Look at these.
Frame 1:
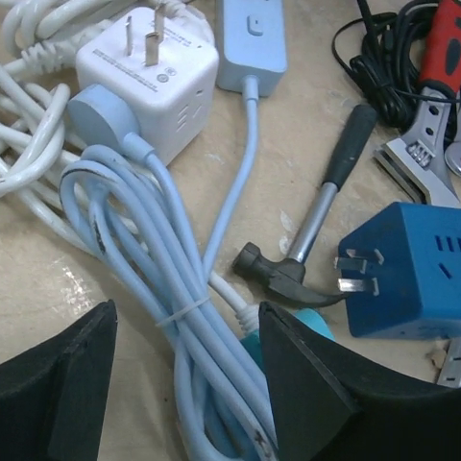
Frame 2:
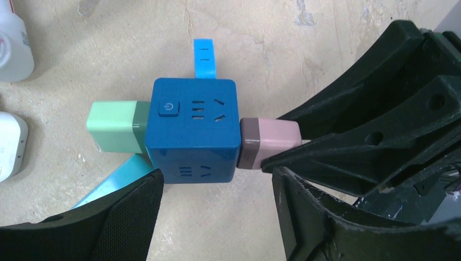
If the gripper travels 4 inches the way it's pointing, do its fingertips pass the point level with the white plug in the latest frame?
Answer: Yes
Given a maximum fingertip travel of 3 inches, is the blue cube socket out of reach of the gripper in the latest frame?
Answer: No
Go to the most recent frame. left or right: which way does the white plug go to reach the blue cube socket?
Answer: right
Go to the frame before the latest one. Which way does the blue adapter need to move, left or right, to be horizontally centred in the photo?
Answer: left
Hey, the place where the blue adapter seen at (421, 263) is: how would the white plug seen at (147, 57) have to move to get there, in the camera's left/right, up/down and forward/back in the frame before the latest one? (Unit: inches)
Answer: right 5.0 / down 3.8 / back 0.2
